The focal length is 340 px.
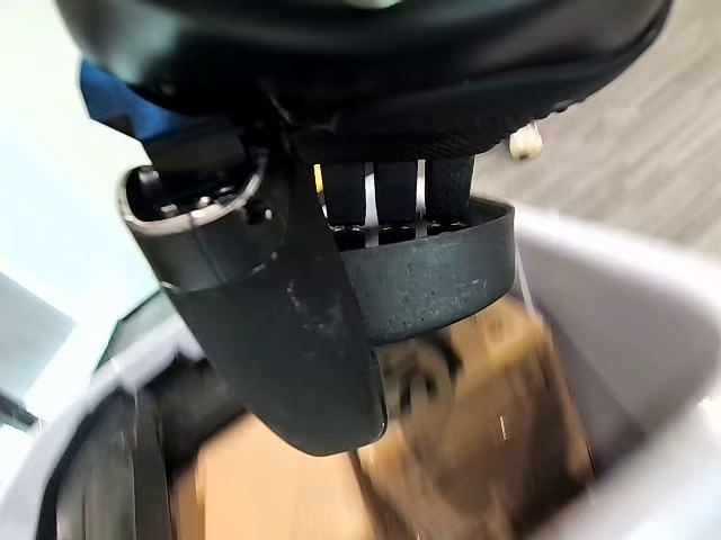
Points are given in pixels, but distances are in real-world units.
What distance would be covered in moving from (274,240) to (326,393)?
37mm

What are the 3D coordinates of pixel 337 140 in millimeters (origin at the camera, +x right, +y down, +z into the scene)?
(-4, -28, 68)

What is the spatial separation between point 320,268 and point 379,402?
39 millimetres

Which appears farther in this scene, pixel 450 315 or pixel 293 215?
pixel 450 315

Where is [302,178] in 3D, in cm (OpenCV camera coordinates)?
(-1.0, -1.8, 6.0)

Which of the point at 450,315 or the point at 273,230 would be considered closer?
the point at 273,230

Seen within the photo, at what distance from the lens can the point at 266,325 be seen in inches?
2.49

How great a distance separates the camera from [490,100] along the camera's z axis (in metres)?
0.06

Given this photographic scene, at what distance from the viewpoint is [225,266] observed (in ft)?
0.18

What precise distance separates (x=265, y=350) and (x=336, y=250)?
0.079ft

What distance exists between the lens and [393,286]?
0.266 feet

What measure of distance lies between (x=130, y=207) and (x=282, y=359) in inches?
1.47

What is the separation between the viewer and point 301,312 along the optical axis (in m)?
0.06

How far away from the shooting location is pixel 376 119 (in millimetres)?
60

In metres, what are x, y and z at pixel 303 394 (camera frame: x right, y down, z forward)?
(-0.012, 0.025, 0.074)

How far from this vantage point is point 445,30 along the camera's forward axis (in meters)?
0.05

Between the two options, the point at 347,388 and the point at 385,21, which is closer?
the point at 385,21

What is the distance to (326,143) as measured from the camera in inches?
2.66

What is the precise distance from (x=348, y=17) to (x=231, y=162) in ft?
0.09

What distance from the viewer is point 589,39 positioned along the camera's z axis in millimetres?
50

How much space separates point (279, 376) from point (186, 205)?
0.123 feet
